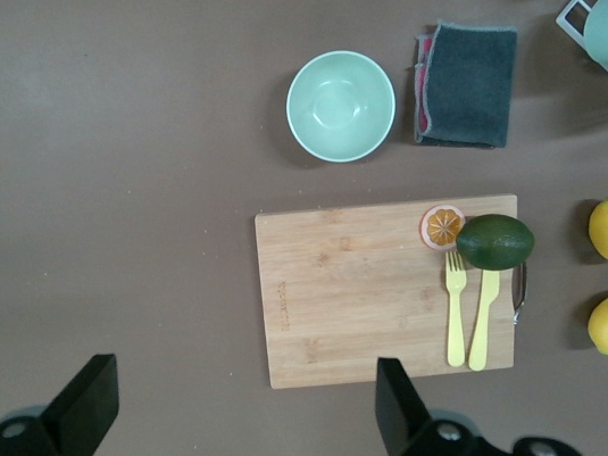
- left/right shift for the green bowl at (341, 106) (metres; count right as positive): 0.087
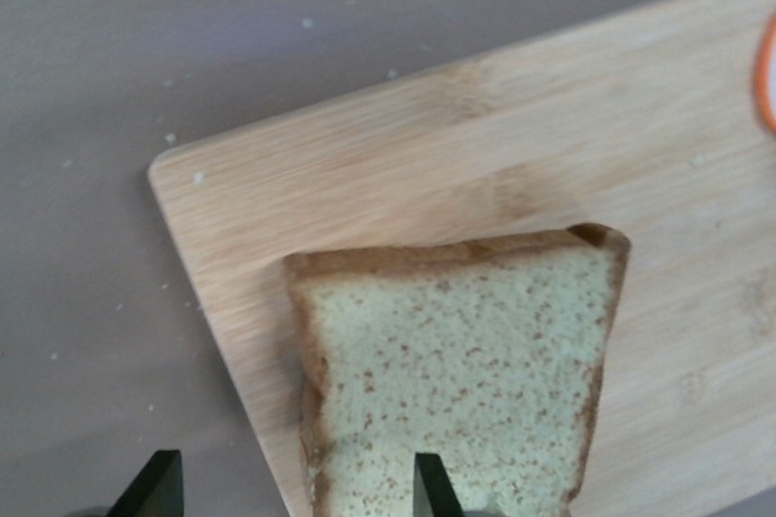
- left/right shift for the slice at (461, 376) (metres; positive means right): 0.053
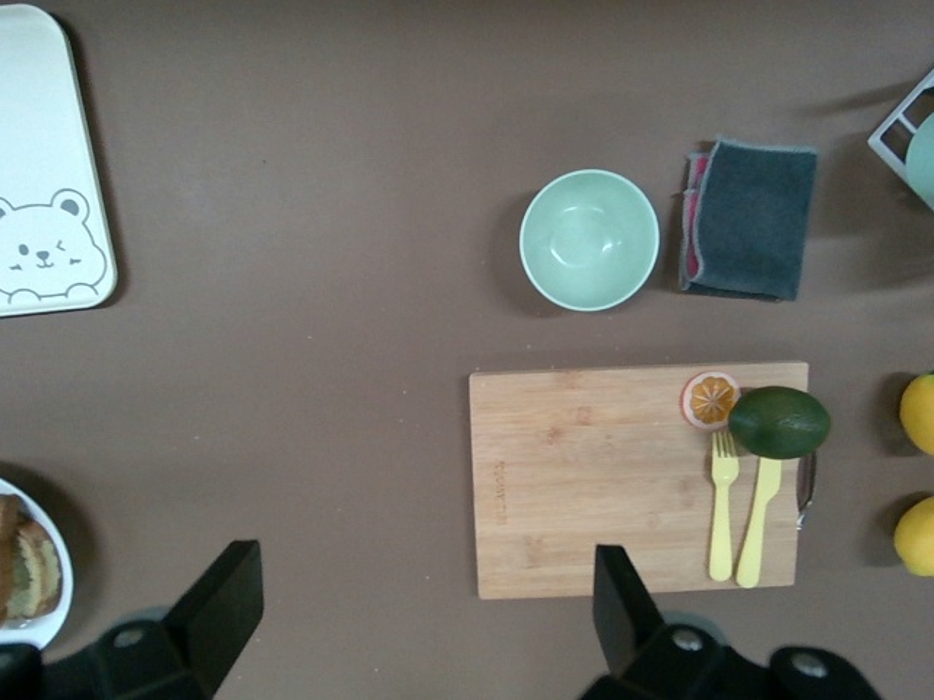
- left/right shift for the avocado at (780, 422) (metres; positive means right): 0.286
